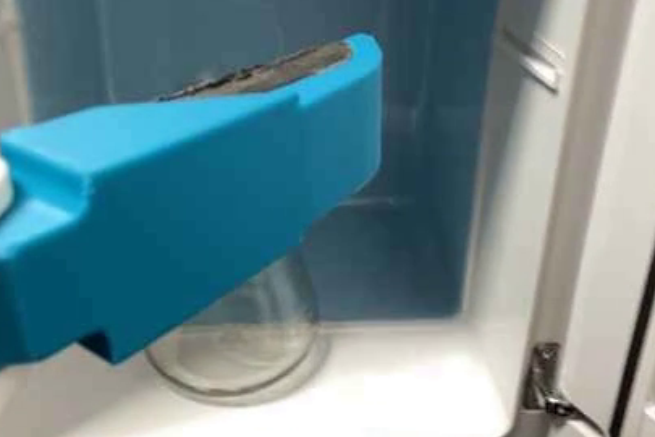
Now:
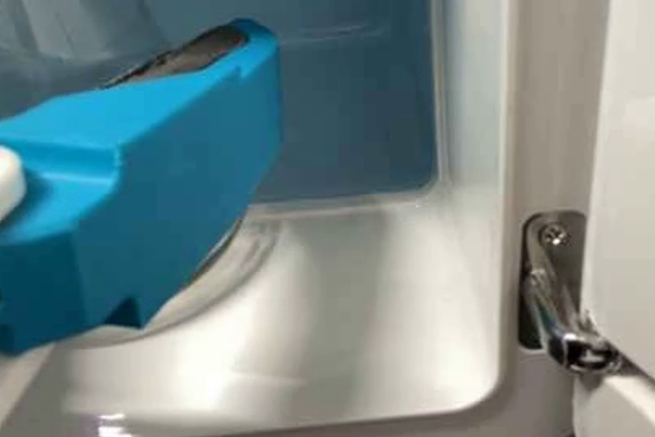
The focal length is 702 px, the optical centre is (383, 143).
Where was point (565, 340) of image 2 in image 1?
[550, 402]
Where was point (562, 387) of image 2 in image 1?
[544, 430]
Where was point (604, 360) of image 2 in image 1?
[567, 412]
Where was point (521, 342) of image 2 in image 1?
[524, 406]
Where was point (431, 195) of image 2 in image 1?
[456, 323]
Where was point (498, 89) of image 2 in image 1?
[526, 285]
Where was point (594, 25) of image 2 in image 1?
[571, 266]
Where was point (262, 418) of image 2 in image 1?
out of view
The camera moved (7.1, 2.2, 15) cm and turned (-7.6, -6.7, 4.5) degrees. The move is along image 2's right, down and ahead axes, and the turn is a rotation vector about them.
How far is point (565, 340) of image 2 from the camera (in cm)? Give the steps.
Same point in image 1: (550, 402)
Lens distortion: small
With the camera's turn undone = (550, 402) rotated by (7.6, 6.7, -4.5) degrees = (648, 291)
Parallax in x = 648 - 565 = 83 px
Pixels from centre = 648 - 383 = 265 px
Depth = (focal length · move right - pixels from centre · move ahead) / parallax = (702 · 7.1 - 265 · 15) / 83 = (4984.2 - 3975) / 83 = 1009.2 / 83 = 12.2 cm
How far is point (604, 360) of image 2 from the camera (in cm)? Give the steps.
Same point in image 1: (567, 412)
Lens distortion: small
With the camera's turn undone = (567, 412) rotated by (7.6, 6.7, -4.5) degrees = (666, 300)
Parallax in x = 666 - 604 = 62 px
Pixels from centre = 666 - 383 = 283 px
Depth = (focal length · move right - pixels from centre · move ahead) / parallax = (702 · 7.1 - 283 · 15) / 62 = (4984.2 - 4245) / 62 = 739.2 / 62 = 11.9 cm
